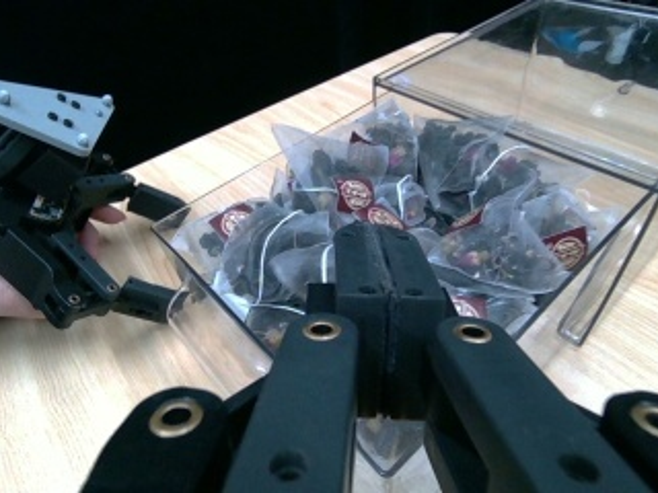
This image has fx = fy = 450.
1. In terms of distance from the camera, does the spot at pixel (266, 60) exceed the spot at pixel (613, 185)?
Yes.
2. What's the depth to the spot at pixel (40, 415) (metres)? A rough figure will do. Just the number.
0.25
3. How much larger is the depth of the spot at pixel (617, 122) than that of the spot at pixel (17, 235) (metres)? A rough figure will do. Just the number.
0.12
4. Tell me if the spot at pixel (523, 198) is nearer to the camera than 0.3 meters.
Yes.
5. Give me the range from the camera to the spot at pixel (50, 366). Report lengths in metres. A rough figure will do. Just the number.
0.27
